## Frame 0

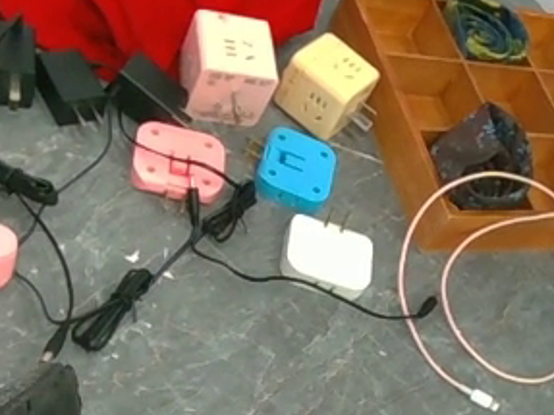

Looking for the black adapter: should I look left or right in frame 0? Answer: left
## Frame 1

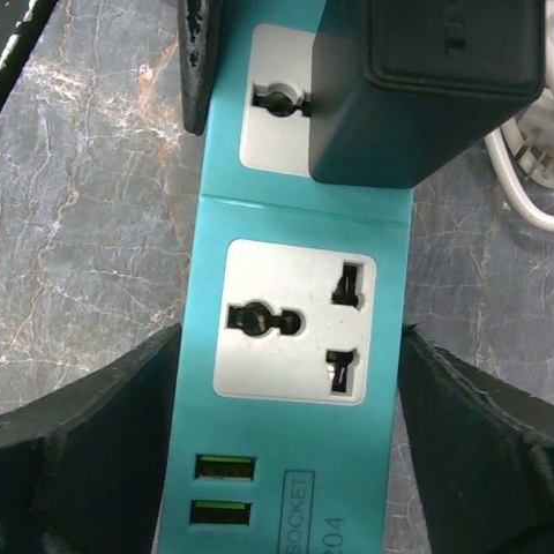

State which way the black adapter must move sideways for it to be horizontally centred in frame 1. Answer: left
